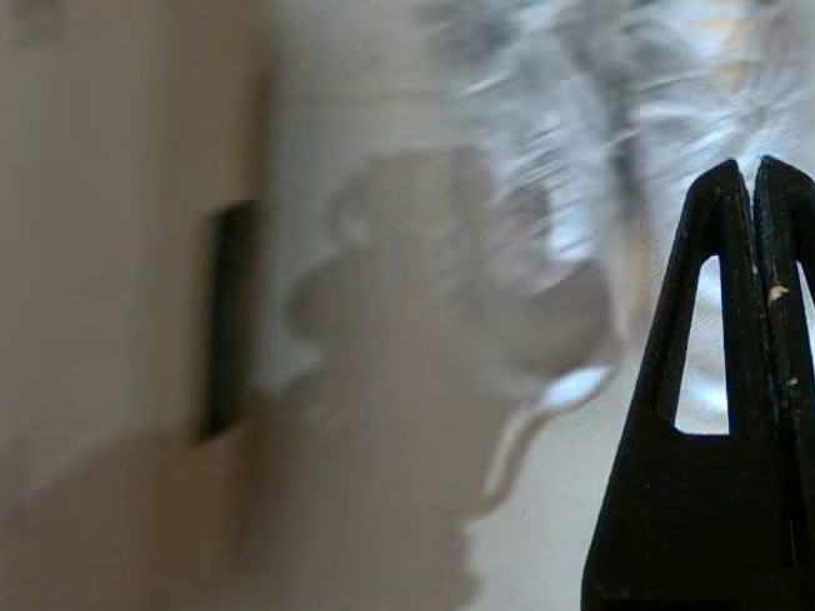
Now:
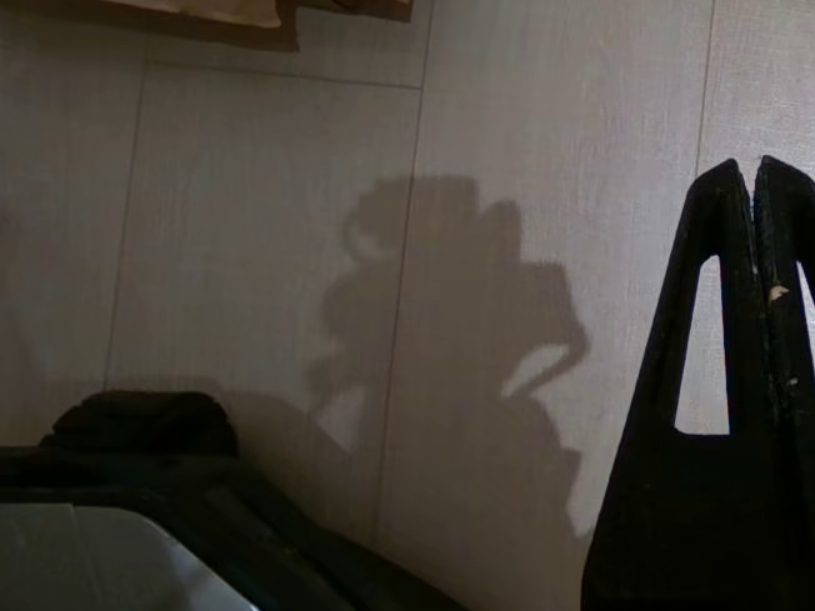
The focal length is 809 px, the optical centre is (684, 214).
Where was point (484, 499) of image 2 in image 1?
out of view
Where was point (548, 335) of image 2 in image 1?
out of view
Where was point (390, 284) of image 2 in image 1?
out of view
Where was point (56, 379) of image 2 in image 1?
out of view
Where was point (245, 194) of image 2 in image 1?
out of view
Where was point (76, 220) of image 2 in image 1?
out of view
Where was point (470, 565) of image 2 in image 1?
out of view
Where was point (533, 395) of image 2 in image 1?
out of view
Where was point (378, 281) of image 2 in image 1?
out of view
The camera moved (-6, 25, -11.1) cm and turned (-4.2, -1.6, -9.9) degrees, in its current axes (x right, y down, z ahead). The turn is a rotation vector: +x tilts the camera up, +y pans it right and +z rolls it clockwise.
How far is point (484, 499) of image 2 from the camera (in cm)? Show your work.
In image 1: out of view, so can't triangulate
Estimated depth ≈ 58.9 cm
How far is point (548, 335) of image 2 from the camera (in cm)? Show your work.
In image 1: out of view, so can't triangulate
Estimated depth ≈ 59.1 cm
